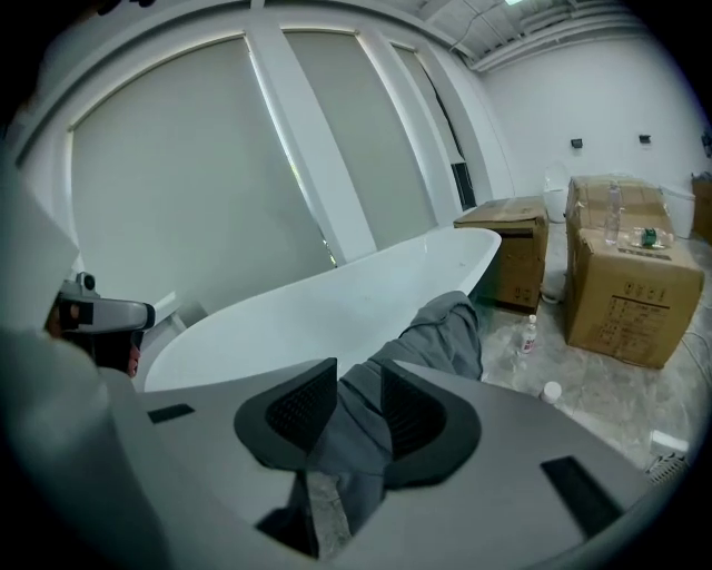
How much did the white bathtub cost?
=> Can't tell from the photo.
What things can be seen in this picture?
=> There is a white bathtub, cardboard boxes, plastic bottles, covered windows, someone's grey-clothed leg and a gripper.
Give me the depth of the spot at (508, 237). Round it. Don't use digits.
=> Twenty-three inches
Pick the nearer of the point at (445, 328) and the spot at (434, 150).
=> The point at (445, 328)
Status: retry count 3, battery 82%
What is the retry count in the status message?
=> 3 retries
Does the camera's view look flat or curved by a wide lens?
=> Curved, like a fisheye view.
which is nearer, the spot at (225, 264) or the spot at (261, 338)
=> The spot at (261, 338)
